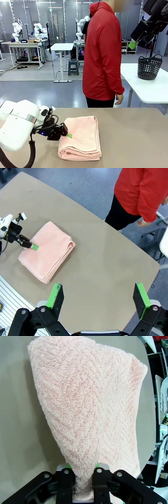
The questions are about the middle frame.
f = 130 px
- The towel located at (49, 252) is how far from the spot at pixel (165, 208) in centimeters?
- 220.4 cm.
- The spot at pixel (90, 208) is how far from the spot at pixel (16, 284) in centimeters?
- 142.0 cm.
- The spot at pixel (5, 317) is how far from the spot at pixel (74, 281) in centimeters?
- 59.6 cm.
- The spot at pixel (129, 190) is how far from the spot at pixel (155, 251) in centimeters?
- 128.0 cm.
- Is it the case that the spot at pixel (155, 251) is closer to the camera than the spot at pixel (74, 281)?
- No.
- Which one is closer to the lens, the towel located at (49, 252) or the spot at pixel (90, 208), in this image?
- The towel located at (49, 252).
